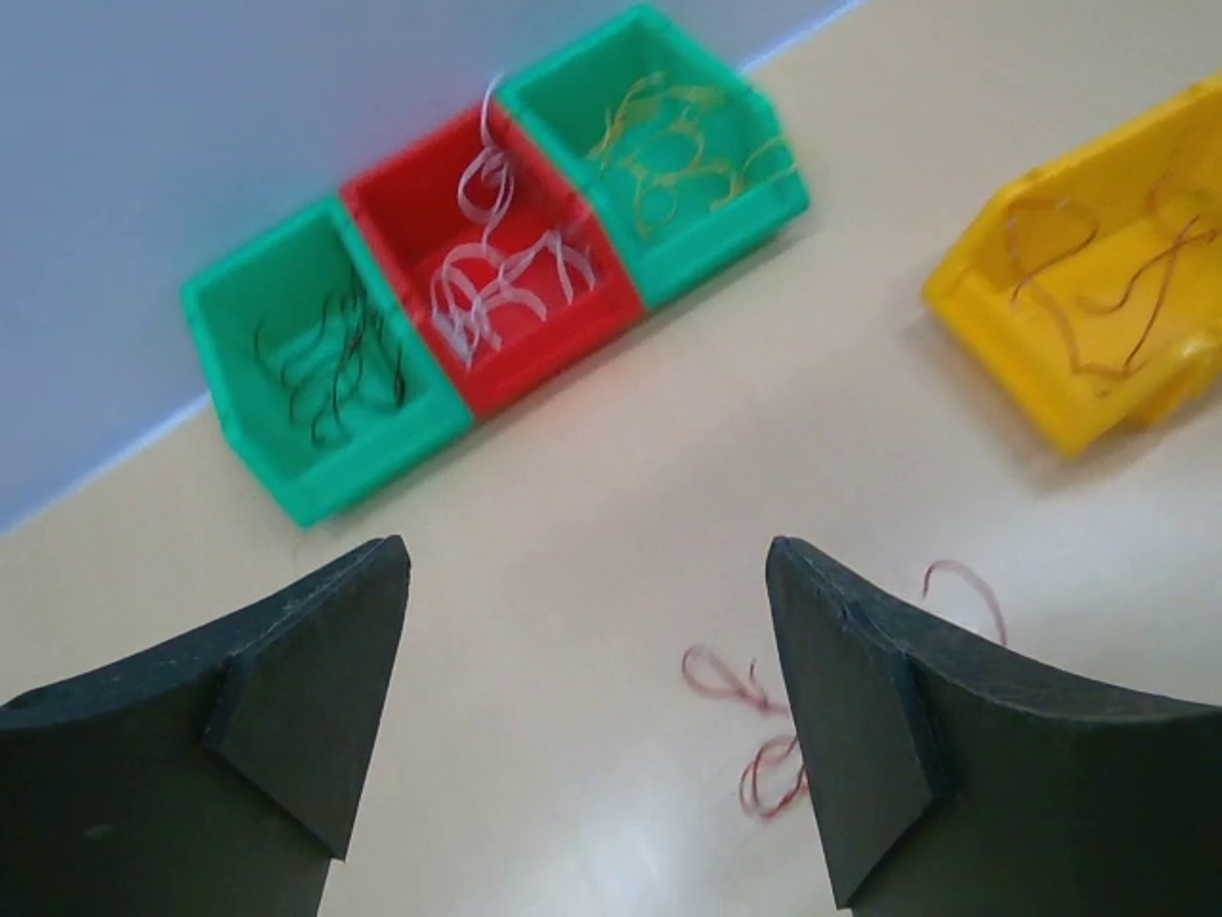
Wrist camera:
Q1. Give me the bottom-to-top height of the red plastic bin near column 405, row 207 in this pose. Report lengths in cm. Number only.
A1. 8

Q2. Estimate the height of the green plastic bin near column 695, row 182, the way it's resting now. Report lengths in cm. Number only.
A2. 8

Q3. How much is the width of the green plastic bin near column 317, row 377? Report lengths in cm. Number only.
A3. 12

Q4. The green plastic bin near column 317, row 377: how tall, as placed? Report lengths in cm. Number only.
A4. 8

